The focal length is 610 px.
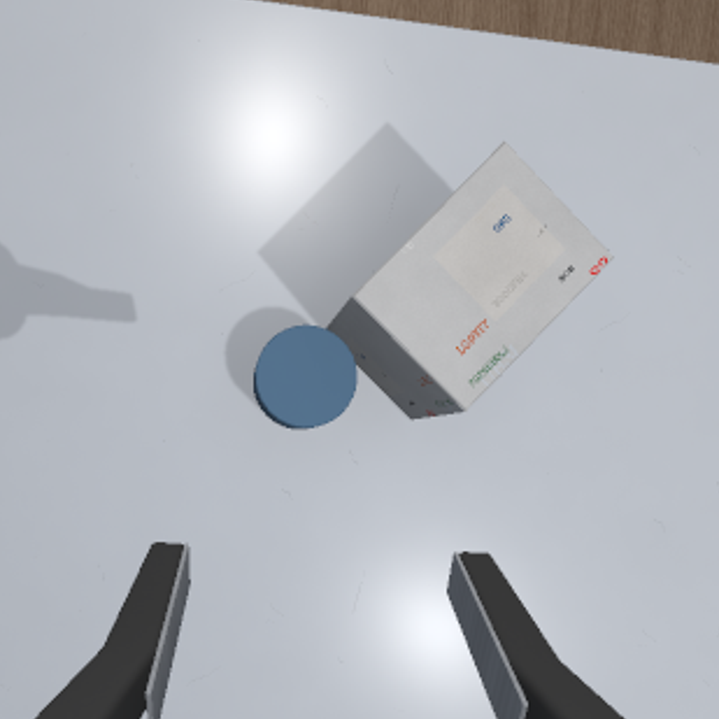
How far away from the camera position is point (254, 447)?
0.300 m

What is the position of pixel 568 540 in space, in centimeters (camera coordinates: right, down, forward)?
(10.8, 9.8, 32.8)

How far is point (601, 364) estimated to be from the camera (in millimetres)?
345

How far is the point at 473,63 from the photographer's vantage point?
0.353m

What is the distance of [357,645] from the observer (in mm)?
297

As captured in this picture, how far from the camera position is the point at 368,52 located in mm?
342

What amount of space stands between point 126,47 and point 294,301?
5.86 inches

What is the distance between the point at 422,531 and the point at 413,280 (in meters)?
0.135

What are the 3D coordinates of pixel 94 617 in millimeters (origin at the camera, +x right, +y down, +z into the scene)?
(-132, 128, 271)

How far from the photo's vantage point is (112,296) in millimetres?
296

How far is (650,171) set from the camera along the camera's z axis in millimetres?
366

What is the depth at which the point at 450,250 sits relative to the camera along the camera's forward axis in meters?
0.255

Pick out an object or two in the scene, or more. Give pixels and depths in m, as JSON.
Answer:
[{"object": "cylinder", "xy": [305, 378], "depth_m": 0.280}, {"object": "box", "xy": [468, 289], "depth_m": 0.254}]
